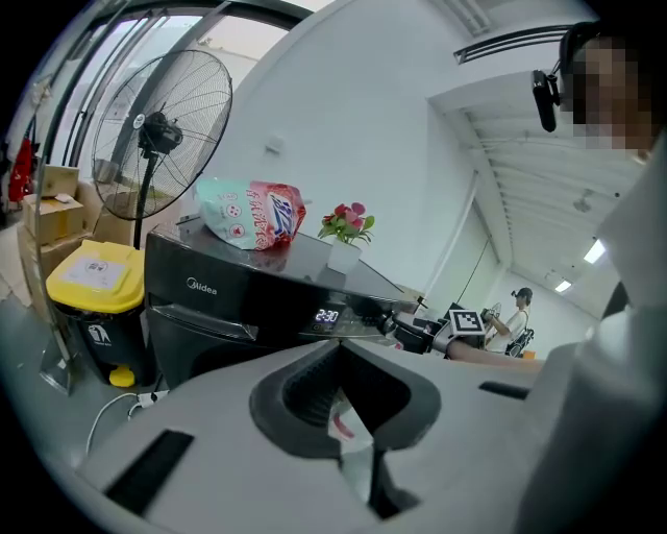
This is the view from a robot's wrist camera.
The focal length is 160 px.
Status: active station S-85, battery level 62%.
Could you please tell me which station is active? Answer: Station S-85
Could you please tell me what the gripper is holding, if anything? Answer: The gripper doesn't appear to be clearly holding anything, though a pale item with a red mark is visible in the gap between its dark jaws.
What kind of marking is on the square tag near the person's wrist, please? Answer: A black-and-white blocky square pattern
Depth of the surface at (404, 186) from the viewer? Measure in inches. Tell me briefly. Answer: About 44.6 in from the camera.
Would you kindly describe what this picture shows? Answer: A wide-angle view from a gripper shows a black Midea appliance with a colourful bag and a small potted flower on top, beside a large fan and a yellow-lidded bin, with people wearing head-mounted gear in a white-walled room.
